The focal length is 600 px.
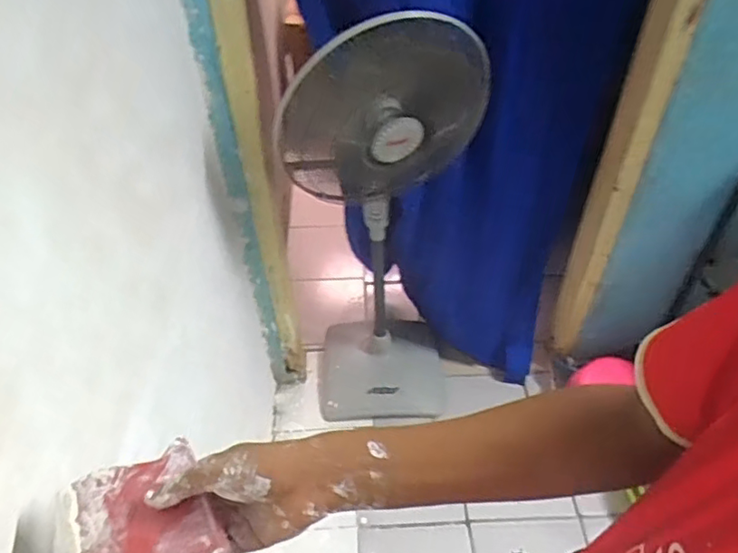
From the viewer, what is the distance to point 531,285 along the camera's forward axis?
1.855m

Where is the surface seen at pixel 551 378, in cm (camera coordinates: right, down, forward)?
(60.3, 33.8, 197.7)

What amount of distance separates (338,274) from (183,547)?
2180mm

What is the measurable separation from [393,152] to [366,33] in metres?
0.250

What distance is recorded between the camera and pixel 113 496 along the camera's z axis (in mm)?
448

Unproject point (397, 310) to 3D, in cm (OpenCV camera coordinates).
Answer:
(10.4, 12.4, 215.2)

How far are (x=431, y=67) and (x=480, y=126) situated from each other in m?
0.272

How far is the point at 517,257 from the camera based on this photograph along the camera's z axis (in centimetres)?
175.6

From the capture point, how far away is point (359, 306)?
85.38 inches

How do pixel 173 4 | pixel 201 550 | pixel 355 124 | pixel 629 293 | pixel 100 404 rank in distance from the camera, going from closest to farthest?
pixel 201 550, pixel 100 404, pixel 173 4, pixel 355 124, pixel 629 293

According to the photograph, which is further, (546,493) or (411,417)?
(411,417)

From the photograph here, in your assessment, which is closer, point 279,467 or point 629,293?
point 279,467

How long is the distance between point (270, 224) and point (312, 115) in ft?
1.312

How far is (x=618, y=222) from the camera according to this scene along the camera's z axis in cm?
163.1

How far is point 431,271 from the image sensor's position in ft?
5.979

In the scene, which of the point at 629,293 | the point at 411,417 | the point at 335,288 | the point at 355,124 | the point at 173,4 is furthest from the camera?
the point at 335,288

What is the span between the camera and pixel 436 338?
201.4 centimetres

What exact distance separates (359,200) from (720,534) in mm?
1256

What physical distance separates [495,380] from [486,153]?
0.807 meters

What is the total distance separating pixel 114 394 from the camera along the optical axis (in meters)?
0.672

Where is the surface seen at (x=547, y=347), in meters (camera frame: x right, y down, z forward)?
(0.576, 0.229, 1.941)

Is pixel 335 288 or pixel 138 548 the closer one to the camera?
pixel 138 548

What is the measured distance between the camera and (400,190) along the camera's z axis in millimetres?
1489
